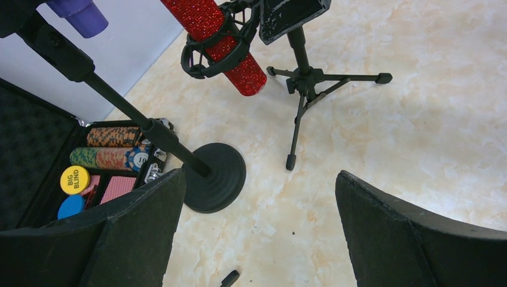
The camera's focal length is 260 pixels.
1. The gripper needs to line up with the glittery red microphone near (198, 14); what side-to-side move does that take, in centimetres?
4.9 centimetres left
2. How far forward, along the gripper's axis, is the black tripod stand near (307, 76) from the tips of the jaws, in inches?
about 8.0 inches
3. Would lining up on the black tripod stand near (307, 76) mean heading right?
yes
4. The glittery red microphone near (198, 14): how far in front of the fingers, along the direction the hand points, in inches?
about 5.2 inches
